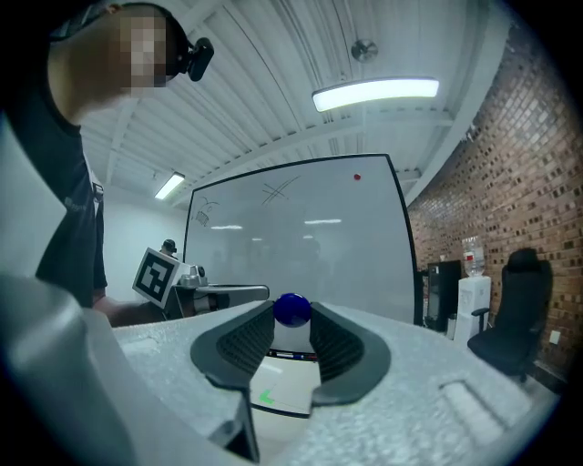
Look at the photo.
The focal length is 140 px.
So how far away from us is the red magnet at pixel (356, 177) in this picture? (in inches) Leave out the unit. 22.1
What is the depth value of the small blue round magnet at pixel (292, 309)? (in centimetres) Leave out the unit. 9.8
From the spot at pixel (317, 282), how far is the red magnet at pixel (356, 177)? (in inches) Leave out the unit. 19.1
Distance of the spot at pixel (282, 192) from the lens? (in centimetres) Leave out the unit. 63.3
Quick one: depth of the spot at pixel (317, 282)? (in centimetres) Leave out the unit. 51.9
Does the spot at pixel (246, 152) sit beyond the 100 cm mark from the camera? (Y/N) Y
